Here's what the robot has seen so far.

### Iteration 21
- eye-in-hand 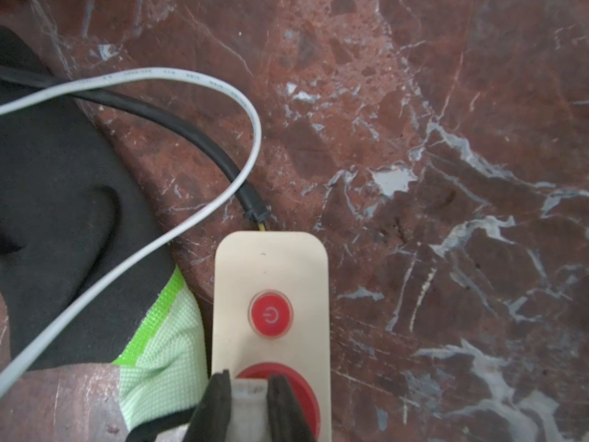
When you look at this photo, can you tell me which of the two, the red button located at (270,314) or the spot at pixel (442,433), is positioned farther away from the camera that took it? The spot at pixel (442,433).

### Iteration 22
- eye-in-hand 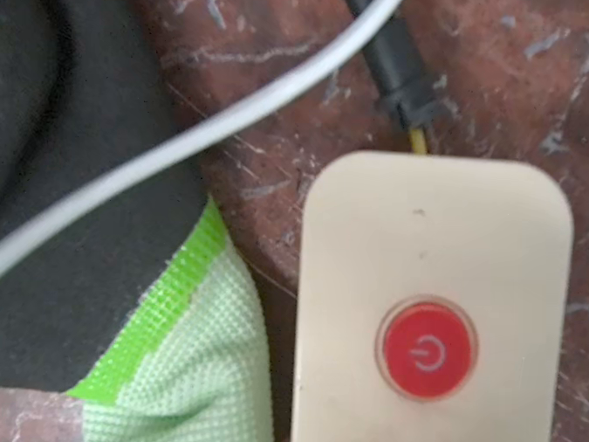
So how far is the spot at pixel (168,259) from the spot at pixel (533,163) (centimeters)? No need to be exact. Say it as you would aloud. Eight centimetres.
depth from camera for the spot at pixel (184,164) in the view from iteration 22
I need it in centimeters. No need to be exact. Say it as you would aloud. Twelve centimetres.

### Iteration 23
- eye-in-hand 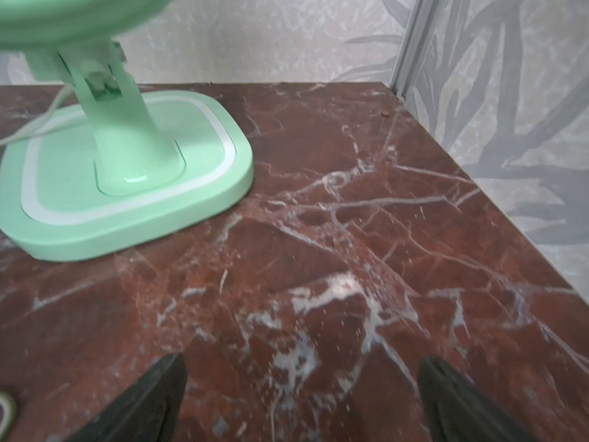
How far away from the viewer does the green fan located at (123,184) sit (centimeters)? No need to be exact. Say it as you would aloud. Nineteen centimetres.
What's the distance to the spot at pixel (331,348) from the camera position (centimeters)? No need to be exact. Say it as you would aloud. Fifteen centimetres.
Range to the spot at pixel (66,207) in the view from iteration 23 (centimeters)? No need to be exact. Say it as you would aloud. Eighteen centimetres.
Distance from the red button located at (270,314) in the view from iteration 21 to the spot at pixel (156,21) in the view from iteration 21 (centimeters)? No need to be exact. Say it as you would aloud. Sixteen centimetres.
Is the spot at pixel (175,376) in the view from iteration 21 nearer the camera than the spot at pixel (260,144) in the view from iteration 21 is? Yes.
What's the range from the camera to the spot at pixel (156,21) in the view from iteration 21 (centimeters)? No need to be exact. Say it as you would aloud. Fifteen centimetres.
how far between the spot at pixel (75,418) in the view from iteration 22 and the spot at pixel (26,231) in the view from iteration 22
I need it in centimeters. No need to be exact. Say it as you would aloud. Four centimetres.
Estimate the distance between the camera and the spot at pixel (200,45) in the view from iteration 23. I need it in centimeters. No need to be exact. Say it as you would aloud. Thirty-seven centimetres.
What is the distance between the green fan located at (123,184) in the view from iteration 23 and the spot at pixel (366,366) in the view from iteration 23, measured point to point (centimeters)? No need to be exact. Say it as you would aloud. Twenty-one centimetres.
